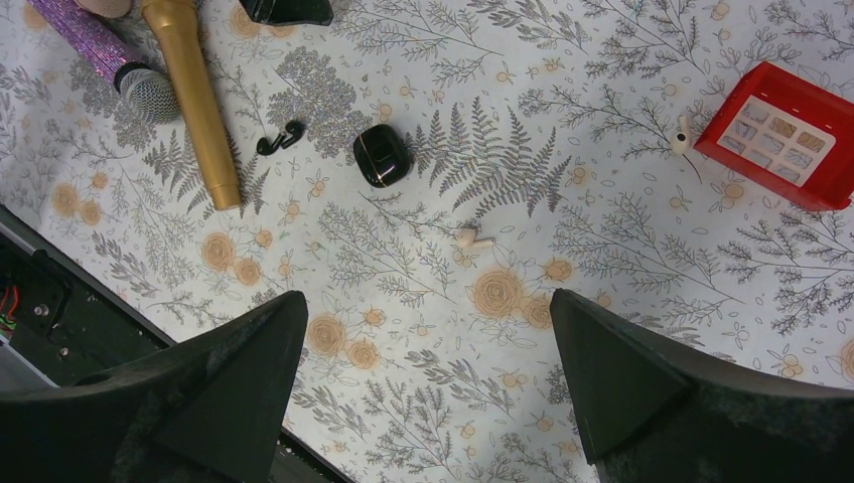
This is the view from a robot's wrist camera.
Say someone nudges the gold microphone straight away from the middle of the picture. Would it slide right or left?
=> left
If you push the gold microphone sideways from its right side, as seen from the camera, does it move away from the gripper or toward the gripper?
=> away from the gripper
